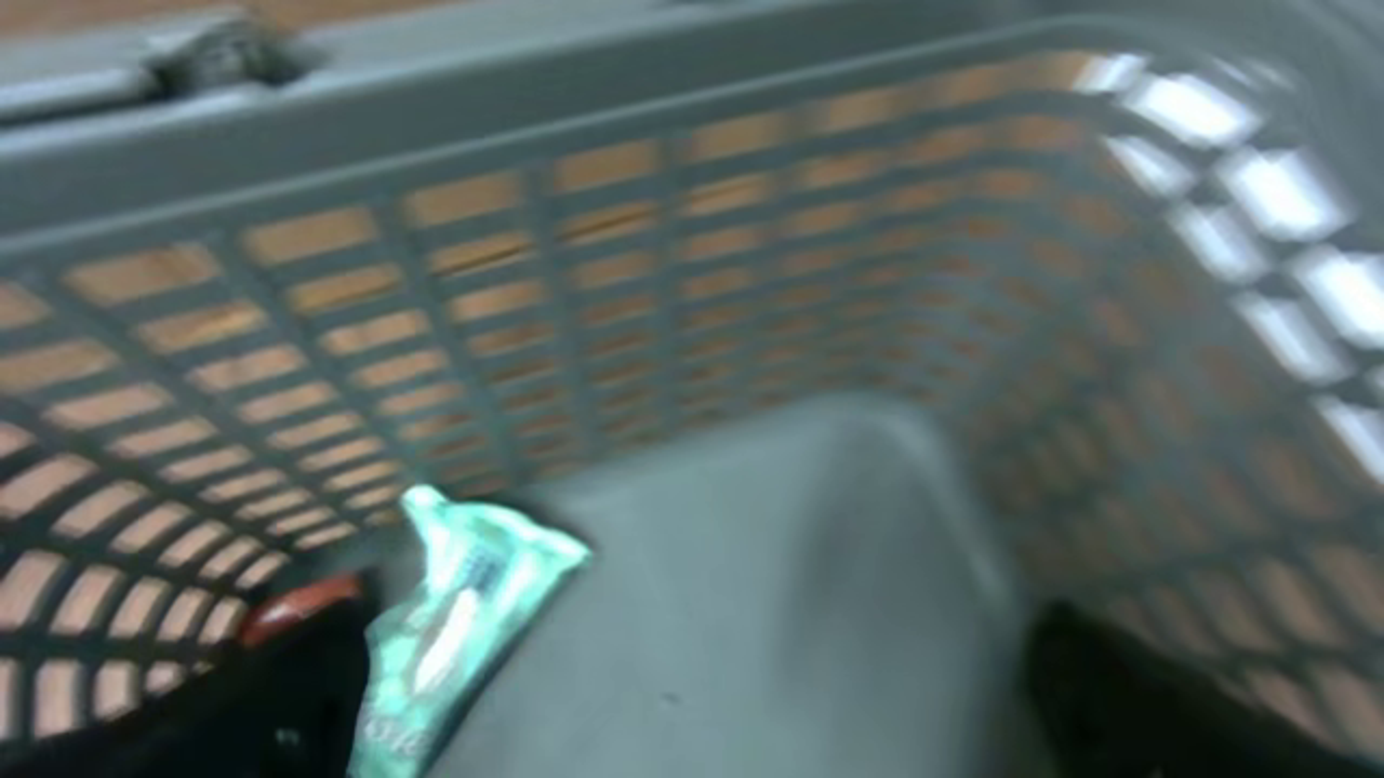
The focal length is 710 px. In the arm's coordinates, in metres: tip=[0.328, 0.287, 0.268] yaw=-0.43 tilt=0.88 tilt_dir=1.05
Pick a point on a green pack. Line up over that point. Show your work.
Green pack: pixel (502, 560)
Where the gripper would land: (637, 684)
Offset right in the picture ≈ -0.061 m
Offset up in the picture ≈ 0.048 m
Picture right, in the arm's axes = (cos(yaw), sin(yaw)) = (cos(-0.43), sin(-0.43)) = (0.909, -0.417)
Picture up, in the arm's axes = (-sin(yaw), cos(yaw)) = (0.417, 0.909)
Move = offset right × picture right + offset up × picture up = -0.061 × (0.909, -0.417) + 0.048 × (0.417, 0.909) = (-0.035, 0.069) m
Target = tip + move = (0.328, 0.287) + (-0.035, 0.069) = (0.293, 0.356) m
Length of the move = √((-0.035)² + 0.069²) = 0.077 m
Lined up before the move (within 0.02 m)? 0.077 ≥ 0.02, so no
